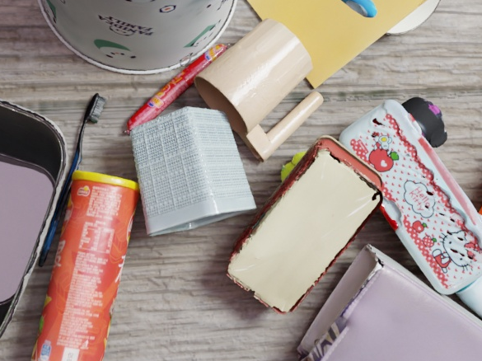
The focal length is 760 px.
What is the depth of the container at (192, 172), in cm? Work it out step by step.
Edge pixels: (169, 112), (204, 225)
True size ≈ 11.9 cm
Size in pixels = √((204 − 169)² + (225 − 112)²) = 118 px
Distance from the camera = focal length × true size ÷ size in pixels = 760 × 11.9 ÷ 118 = 76.6 cm
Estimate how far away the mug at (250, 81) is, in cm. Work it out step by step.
Edge pixels: (228, 122), (305, 47)
True size ≈ 11.7 cm
Size in pixels = √((305 − 228)² + (122 − 47)²) = 107 px
Distance from the camera = focal length × true size ÷ size in pixels = 760 × 11.7 ÷ 107 = 83.1 cm
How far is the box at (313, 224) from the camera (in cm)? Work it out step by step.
Edge pixels: (360, 159), (252, 294)
True size ≈ 17.4 cm
Size in pixels = √((360 − 252)² + (294 − 159)²) = 173 px
Distance from the camera = focal length × true size ÷ size in pixels = 760 × 17.4 ÷ 173 = 76.4 cm
